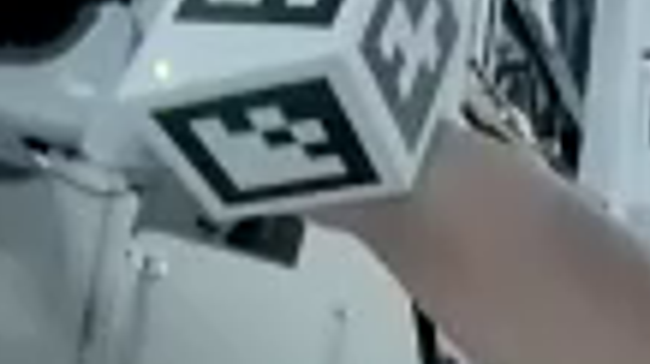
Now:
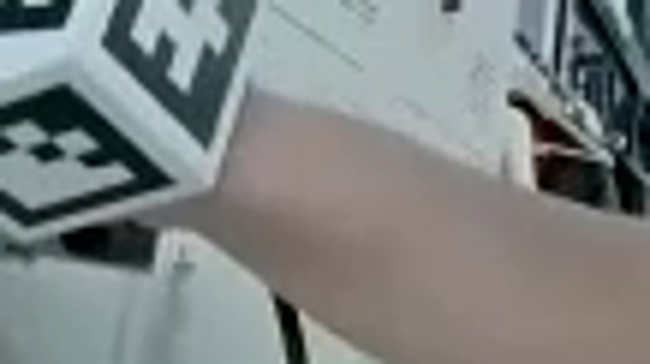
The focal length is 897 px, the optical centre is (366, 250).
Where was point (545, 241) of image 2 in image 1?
moved
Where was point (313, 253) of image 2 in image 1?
moved
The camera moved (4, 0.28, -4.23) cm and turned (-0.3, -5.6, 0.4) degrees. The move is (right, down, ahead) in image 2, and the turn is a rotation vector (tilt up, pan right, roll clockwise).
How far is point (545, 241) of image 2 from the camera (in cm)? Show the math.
Same point in image 1: it moved, so can't triangulate
Depth ~ 31.6 cm
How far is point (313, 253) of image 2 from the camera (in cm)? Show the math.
Same point in image 1: it moved, so can't triangulate
Depth ~ 30.1 cm
